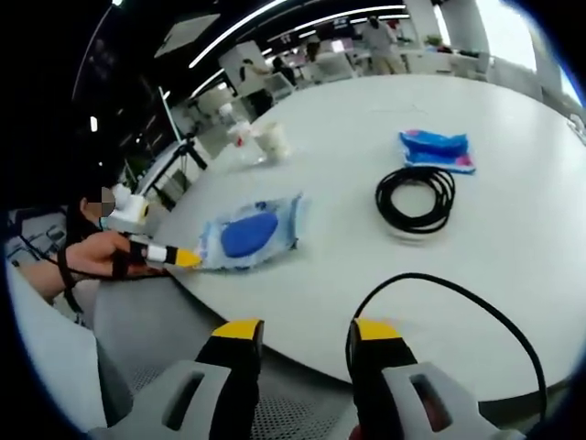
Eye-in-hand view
1. Which one's further back, the surface at <152, 270> or the surface at <168, 269>?
The surface at <168, 269>.
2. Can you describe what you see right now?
I see a large table in an office with soft packets, a coil of cable and a few other items on it, a hand holding a yellow-tipped device at the left, and people in the background.
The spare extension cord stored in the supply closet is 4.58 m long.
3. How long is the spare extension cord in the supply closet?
4.58 m
4. Compare the depth of the blue packet seen at <438, 148> and the surface at <170, 155>. Which is farther?
The surface at <170, 155>.
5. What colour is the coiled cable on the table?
The coiled cable is black.
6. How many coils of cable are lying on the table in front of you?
One coil
